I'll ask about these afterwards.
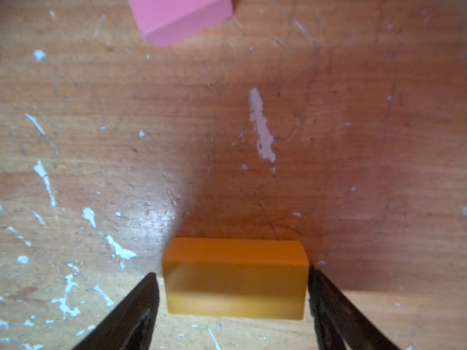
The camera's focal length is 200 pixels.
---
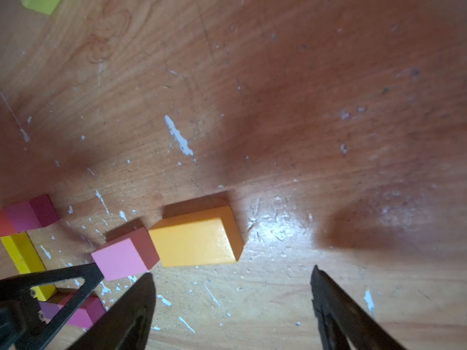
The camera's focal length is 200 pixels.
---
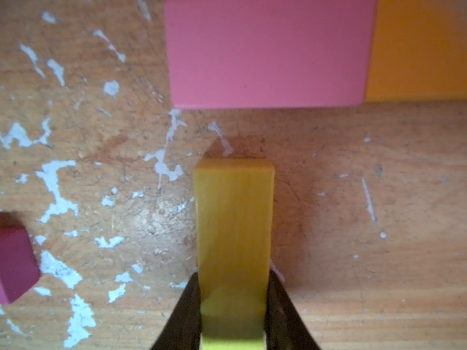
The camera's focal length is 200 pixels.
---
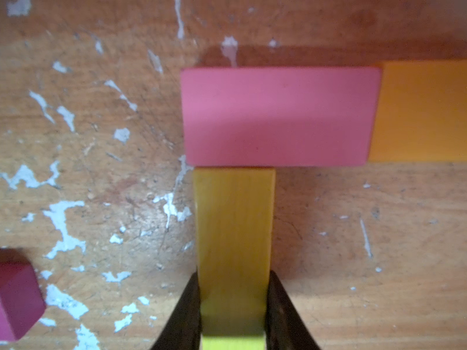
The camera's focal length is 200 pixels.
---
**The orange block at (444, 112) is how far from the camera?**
61 mm

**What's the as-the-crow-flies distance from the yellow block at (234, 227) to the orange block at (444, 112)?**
77 mm

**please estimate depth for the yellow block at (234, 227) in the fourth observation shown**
75 mm

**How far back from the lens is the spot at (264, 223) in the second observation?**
122 mm

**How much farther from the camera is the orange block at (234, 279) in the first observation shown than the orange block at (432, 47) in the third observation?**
26 mm

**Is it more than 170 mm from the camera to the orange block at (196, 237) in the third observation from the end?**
No

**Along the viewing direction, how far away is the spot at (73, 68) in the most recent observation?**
75 mm

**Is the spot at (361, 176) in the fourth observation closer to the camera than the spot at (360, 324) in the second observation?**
No

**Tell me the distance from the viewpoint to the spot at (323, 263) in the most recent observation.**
99 mm

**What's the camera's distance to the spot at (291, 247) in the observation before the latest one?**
96 mm

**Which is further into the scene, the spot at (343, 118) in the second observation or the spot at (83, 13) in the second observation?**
The spot at (83, 13) in the second observation

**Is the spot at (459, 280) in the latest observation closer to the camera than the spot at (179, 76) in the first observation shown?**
No

